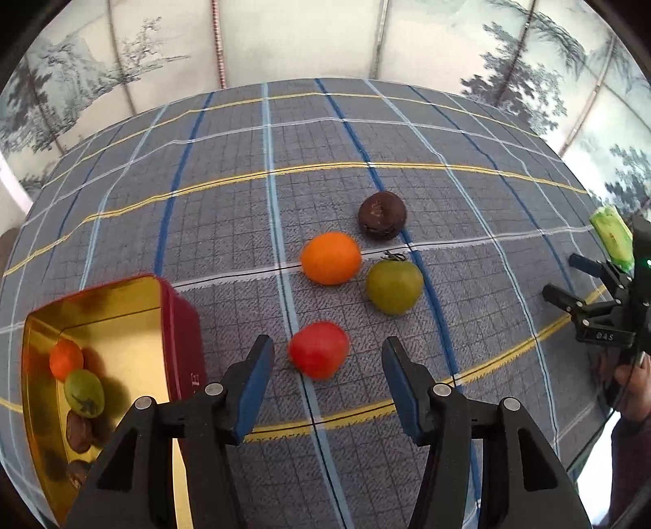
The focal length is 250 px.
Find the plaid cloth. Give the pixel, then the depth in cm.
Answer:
(228,228), 19.5 cm

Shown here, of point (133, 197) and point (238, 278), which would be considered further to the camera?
point (133, 197)

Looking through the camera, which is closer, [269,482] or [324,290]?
[269,482]

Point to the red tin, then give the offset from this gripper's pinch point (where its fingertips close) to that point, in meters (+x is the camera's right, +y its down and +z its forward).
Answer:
(179, 326), offset (-0.082, -0.006, -0.009)

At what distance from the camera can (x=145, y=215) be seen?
0.198 metres

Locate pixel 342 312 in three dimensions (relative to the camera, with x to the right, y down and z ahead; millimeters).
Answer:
(11, 25, 167)

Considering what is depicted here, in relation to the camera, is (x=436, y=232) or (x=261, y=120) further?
(x=261, y=120)

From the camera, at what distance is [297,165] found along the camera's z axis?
23.7cm

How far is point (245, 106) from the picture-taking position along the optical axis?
0.311 m

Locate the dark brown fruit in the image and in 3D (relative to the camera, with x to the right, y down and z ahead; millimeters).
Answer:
(381, 215), at (42, -45, 182)

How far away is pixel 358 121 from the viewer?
29.6 centimetres

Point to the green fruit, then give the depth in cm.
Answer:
[394,287], 14.8 cm

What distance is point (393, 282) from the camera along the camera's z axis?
14.8 centimetres

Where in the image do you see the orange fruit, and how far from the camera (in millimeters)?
(330, 257), 155 millimeters

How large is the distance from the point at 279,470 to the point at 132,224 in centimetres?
25.0

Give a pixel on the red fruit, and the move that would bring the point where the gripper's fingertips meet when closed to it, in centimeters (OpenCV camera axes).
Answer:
[318,355], offset (-0.4, 0.7, -0.5)

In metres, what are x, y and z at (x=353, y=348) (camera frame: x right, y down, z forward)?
(0.017, 0.047, 0.156)

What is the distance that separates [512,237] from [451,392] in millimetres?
240

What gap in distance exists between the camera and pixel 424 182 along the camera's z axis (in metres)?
0.241

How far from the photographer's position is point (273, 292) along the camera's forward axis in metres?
0.171

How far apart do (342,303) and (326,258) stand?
0.115 ft

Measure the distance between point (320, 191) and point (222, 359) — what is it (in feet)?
0.535

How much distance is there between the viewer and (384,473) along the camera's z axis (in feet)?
0.378
